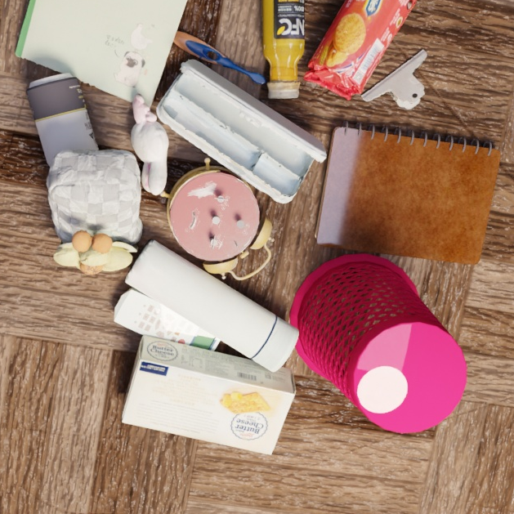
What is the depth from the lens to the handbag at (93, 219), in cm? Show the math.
Edge pixels: (96, 150), (95, 274)
Real span across the view ≈ 14.7 cm
Apparent span = √((96 - 95)² + (274 - 150)²) = 124 px
Focal length ≈ 750 px
Depth = focal length × real span / apparent span = 750 × 14.7 / 124 = 88.9 cm
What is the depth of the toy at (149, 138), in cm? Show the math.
Edge pixels: (144, 98), (144, 189)
Real span across the view ≈ 11.3 cm
Apparent span = 189 - 98 = 91 px
Depth = focal length × real span / apparent span = 750 × 11.3 / 91 = 93.1 cm
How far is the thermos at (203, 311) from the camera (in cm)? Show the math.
Edge pixels: (136, 259), (291, 353)
Real span across the view ≈ 23.4 cm
Apparent span = √((291 - 136)² + (353 - 259)²) = 181 px
Depth = focal length × real span / apparent span = 750 × 23.4 / 181 = 97.0 cm
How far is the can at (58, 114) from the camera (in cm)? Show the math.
Edge pixels: (49, 76), (72, 151)
Real span across the view ≈ 9.6 cm
Apparent span = √((72 - 49)² + (151 - 76)²) = 78 px
Depth = focal length × real span / apparent span = 750 × 9.6 / 78 = 92.3 cm
